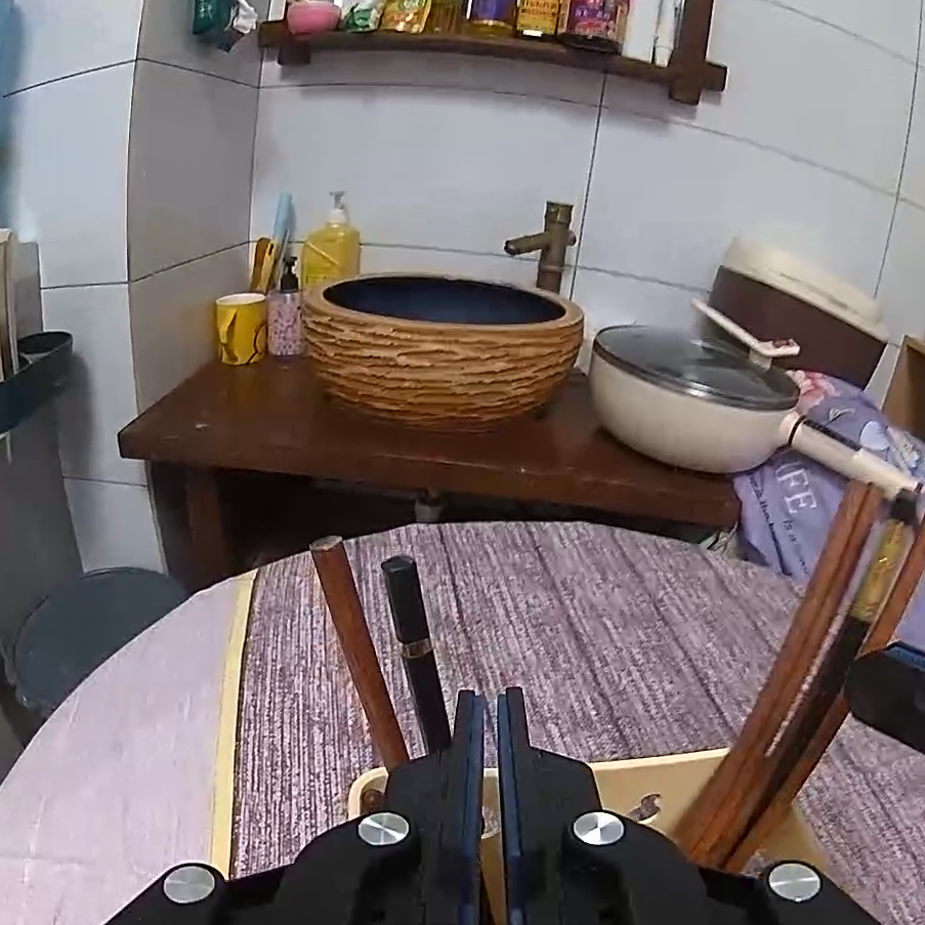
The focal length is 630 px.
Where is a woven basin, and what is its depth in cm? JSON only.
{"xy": [444, 359], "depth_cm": 68.4}
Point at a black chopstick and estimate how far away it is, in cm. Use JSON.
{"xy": [408, 625], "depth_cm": 14.4}
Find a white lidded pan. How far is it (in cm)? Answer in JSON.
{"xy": [689, 400], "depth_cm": 68.1}
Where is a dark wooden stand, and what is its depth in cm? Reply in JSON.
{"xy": [310, 430], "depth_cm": 74.8}
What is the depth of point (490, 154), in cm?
91.3
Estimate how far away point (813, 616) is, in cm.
19.0
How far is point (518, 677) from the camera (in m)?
0.44
